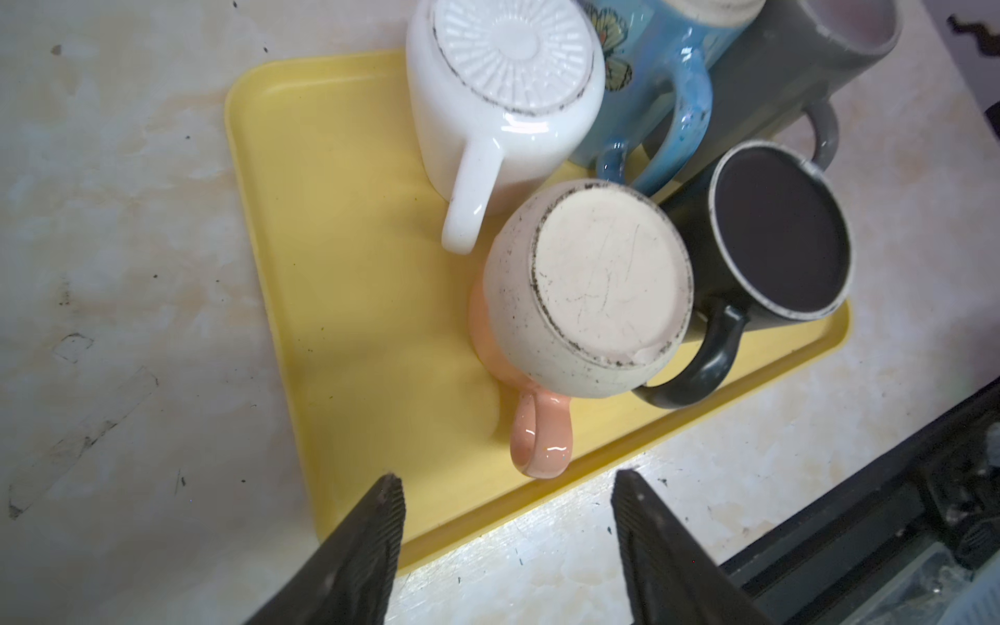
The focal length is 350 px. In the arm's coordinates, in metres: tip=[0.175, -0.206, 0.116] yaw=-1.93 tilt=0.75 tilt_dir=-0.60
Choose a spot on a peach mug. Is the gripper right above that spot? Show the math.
Peach mug: pixel (585, 285)
Spot straight below the gripper: (460, 446)
Gap right in the image ≈ 0.036 m
Gap up in the image ≈ 0.064 m
Image right, in the arm's axes = (cos(yaw), sin(yaw)) = (cos(-1.93), sin(-1.93)) = (-0.352, -0.936)
Image up, in the arm's axes = (-sin(yaw), cos(yaw)) = (0.936, -0.352)
Move = gap right * image right + gap up * image up = 0.036 * (-0.352, -0.936) + 0.064 * (0.936, -0.352) = (0.047, -0.056) m
Goal = tip + move = (0.175, -0.206) + (0.047, -0.056) = (0.222, -0.262) m
Distance to move = sqrt(0.047^2 + (-0.056)^2) = 0.073 m
Lined up (within 0.02 m)? 0.073 >= 0.02, so no
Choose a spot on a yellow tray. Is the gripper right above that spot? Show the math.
Yellow tray: pixel (397, 404)
Spot straight below the gripper: (460, 446)
Gap right in the image ≈ -0.035 m
Gap up in the image ≈ 0.021 m
Image right, in the arm's axes = (cos(yaw), sin(yaw)) = (cos(-1.93), sin(-1.93)) = (-0.352, -0.936)
Image up, in the arm's axes = (-sin(yaw), cos(yaw)) = (0.936, -0.352)
Move = gap right * image right + gap up * image up = -0.035 * (-0.352, -0.936) + 0.021 * (0.936, -0.352) = (0.032, 0.025) m
Goal = tip + move = (0.175, -0.206) + (0.032, 0.025) = (0.207, -0.181) m
Distance to move = sqrt(0.032^2 + 0.025^2) = 0.041 m
Lined up (within 0.02 m)? 0.041 >= 0.02, so no
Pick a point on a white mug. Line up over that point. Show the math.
White mug: pixel (505, 61)
Spot straight below the gripper: (460, 446)
Gap right in the image ≈ 0.005 m
Gap up in the image ≈ 0.155 m
Image right, in the arm's axes = (cos(yaw), sin(yaw)) = (cos(-1.93), sin(-1.93)) = (-0.352, -0.936)
Image up, in the arm's axes = (-sin(yaw), cos(yaw)) = (0.936, -0.352)
Move = gap right * image right + gap up * image up = 0.005 * (-0.352, -0.936) + 0.155 * (0.936, -0.352) = (0.143, -0.059) m
Goal = tip + move = (0.175, -0.206) + (0.143, -0.059) = (0.318, -0.265) m
Distance to move = sqrt(0.143^2 + (-0.059)^2) = 0.155 m
Already lined up (within 0.02 m)? 0.155 >= 0.02, so no
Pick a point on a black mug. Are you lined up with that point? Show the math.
Black mug: pixel (755, 213)
Spot straight below the gripper: (460, 446)
Gap right in the image ≈ 0.119 m
Gap up in the image ≈ 0.099 m
Image right, in the arm's axes = (cos(yaw), sin(yaw)) = (cos(-1.93), sin(-1.93)) = (-0.352, -0.936)
Image up, in the arm's axes = (-sin(yaw), cos(yaw)) = (0.936, -0.352)
Move = gap right * image right + gap up * image up = 0.119 * (-0.352, -0.936) + 0.099 * (0.936, -0.352) = (0.051, -0.146) m
Goal = tip + move = (0.175, -0.206) + (0.051, -0.146) = (0.226, -0.352) m
Distance to move = sqrt(0.051^2 + (-0.146)^2) = 0.155 m
Lined up (within 0.02 m)? 0.155 >= 0.02, so no
